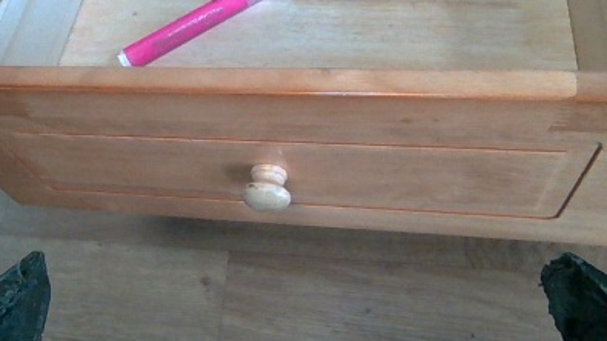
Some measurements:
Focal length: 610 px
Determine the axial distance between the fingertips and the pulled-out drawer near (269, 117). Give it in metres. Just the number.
0.164

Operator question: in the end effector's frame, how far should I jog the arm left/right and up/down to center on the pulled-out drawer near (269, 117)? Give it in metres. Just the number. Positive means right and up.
0.006, -0.062

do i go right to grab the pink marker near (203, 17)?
nope

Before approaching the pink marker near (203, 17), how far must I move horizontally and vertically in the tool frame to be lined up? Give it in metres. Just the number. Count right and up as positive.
-0.032, -0.072

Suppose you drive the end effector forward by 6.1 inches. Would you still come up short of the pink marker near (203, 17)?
yep

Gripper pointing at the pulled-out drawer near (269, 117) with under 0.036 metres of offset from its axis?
nope

